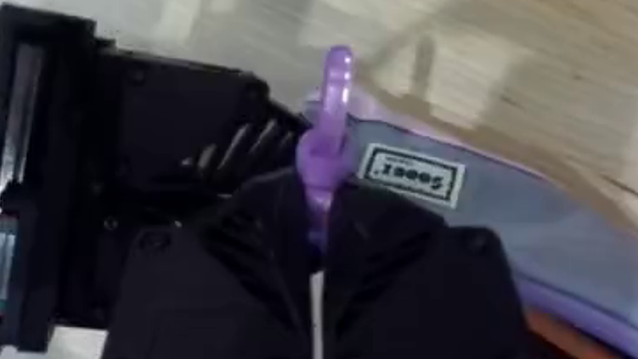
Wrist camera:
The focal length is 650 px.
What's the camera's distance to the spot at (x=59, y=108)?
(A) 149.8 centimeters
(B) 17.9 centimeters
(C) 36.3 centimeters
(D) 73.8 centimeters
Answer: B
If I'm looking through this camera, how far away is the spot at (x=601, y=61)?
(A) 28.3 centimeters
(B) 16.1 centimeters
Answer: A
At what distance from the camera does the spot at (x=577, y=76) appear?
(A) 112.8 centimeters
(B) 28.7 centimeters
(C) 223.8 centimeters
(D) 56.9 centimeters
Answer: B
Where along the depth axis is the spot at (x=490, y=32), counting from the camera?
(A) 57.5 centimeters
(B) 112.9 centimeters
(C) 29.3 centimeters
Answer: C
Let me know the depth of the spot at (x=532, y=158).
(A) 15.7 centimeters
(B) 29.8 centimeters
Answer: B
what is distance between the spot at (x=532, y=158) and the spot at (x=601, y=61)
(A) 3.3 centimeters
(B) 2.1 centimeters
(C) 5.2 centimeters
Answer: C
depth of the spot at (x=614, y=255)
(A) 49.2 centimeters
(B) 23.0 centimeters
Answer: B
